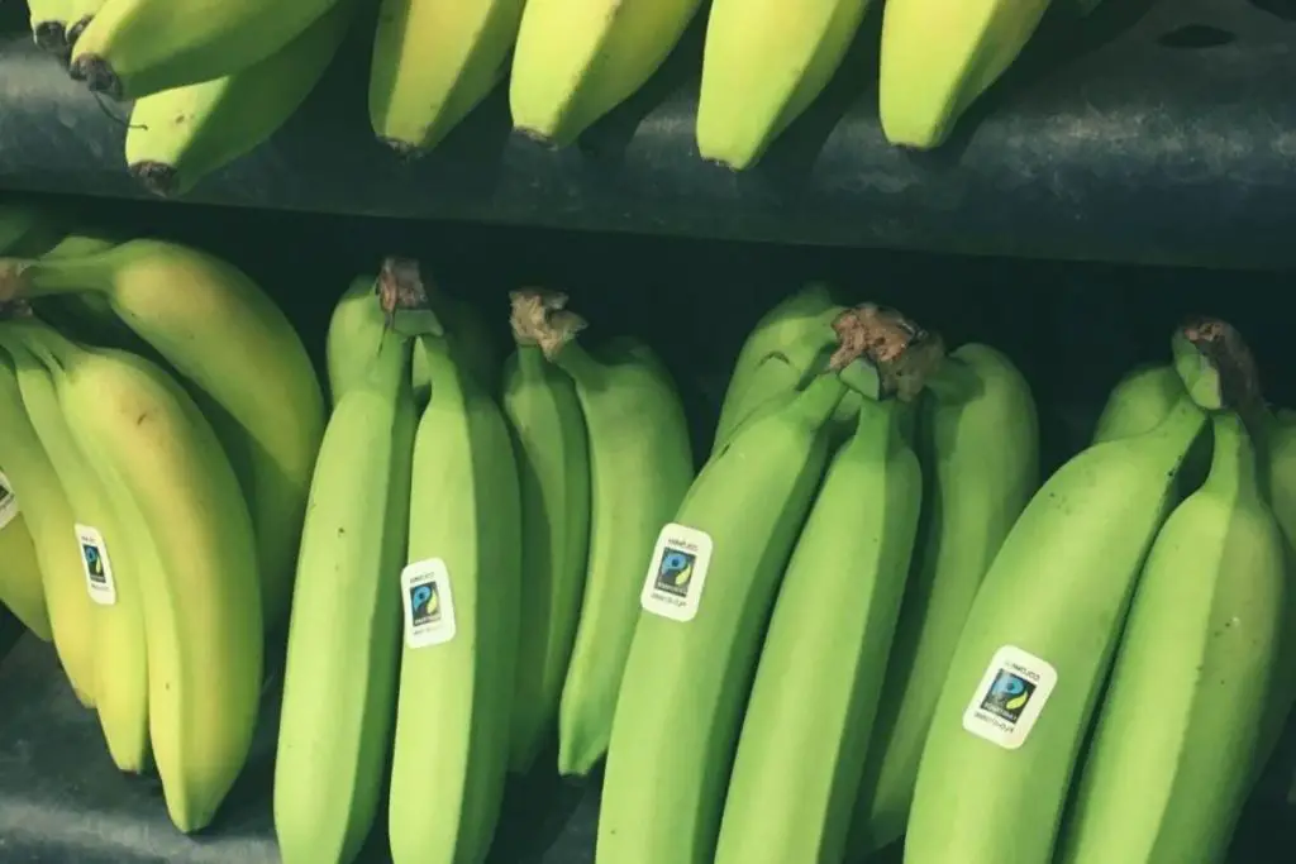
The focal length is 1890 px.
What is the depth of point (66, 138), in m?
0.574
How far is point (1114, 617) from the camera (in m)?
0.535
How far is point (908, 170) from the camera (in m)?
0.514
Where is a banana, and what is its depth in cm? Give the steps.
Pixel: (946, 561)
Opposite edges: (863, 857), (1000, 356)
Apparent size = √((1000 − 863)² + (857 − 356)²) = 519 px
Physical size ≈ 16.3 cm
Distance from the camera = focal length × physical size ÷ apparent size = 1890 × 16.3 ÷ 519 = 59.4 cm
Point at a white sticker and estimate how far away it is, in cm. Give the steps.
Pixel: (1010, 697)
Opposite edges: (985, 739), (1034, 655)
Apparent size = √((1034 − 985)² + (739 − 655)²) = 97 px
Physical size ≈ 2.7 cm
Distance from the camera = focal length × physical size ÷ apparent size = 1890 × 2.7 ÷ 97 = 52.6 cm
